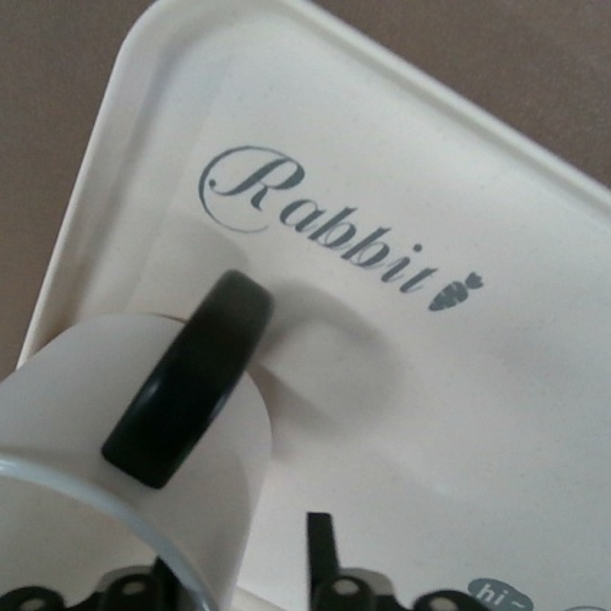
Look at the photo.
The white cup at (67, 478) lies roughly 3.1 inches from the fingertips.
